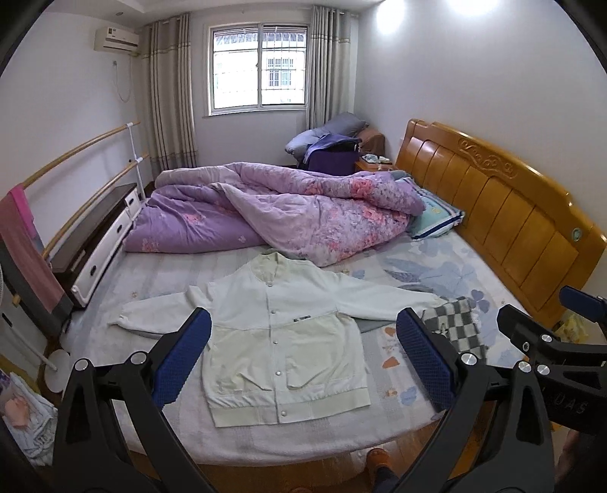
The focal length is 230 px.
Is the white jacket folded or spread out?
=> Spread out flat
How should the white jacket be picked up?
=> Grip the fabric gently, without snagging or tearing it
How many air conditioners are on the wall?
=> One
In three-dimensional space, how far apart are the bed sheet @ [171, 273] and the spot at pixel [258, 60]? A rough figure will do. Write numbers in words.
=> Three hundred thirteen centimetres
